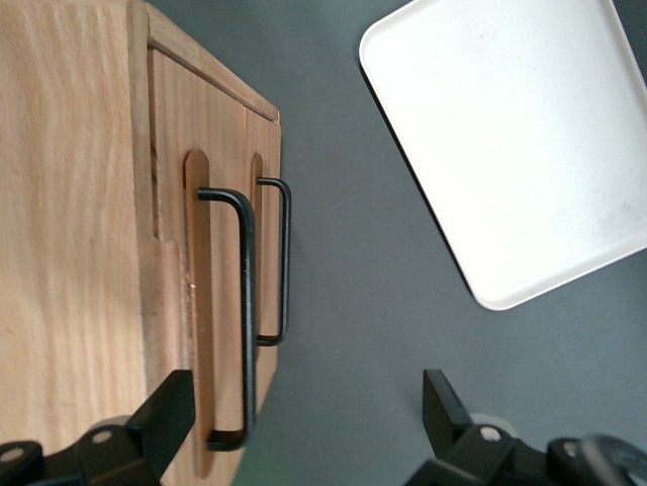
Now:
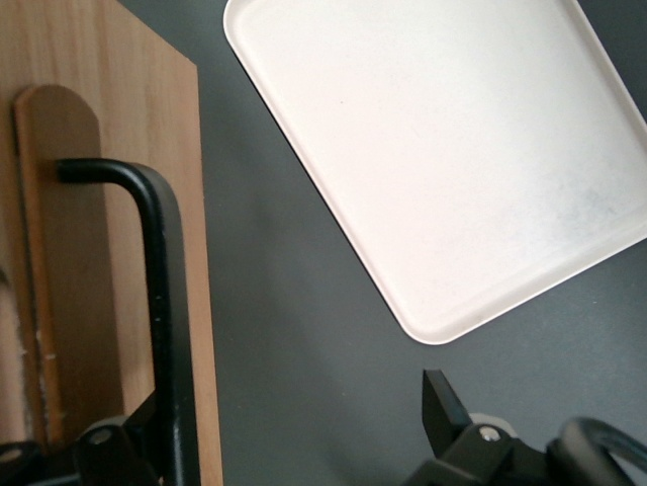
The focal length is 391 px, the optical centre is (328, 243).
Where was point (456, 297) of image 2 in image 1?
[516, 275]
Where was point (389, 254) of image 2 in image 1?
[469, 241]
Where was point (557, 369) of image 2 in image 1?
[584, 332]
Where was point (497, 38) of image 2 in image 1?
[571, 83]
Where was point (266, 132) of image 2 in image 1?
[383, 139]
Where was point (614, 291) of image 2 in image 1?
[632, 277]
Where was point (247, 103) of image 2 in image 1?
[370, 115]
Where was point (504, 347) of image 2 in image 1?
[547, 315]
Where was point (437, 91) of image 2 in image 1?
[520, 119]
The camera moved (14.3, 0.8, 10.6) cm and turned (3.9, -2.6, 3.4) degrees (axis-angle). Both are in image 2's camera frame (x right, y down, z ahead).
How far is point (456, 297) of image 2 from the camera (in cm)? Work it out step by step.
Match in image 1: (516, 275)
Lens distortion: small
Corrected for the turn = (516, 275) rotated by (-3.9, 2.6, -3.4) degrees = (542, 291)
Disparity in x = 542 - 456 = 86 px
Pixels from centre = 542 - 328 = 214 px
Depth = (focal length * move right - pixels from centre * move ahead) / disparity = (391 * 14.3 - 214 * 10.6) / 86 = (5591.3 - 2268.4) / 86 = 3322.9 / 86 = 38.6 cm
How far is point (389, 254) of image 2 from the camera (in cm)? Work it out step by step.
Match in image 1: (469, 241)
Lens distortion: small
Corrected for the turn = (469, 241) rotated by (-3.9, 2.6, -3.4) degrees = (490, 259)
Disparity in x = 490 - 389 = 101 px
Pixels from centre = 490 - 328 = 162 px
Depth = (focal length * move right - pixels from centre * move ahead) / disparity = (391 * 14.3 - 162 * 10.6) / 101 = (5591.3 - 1717.2) / 101 = 3874.1 / 101 = 38.4 cm
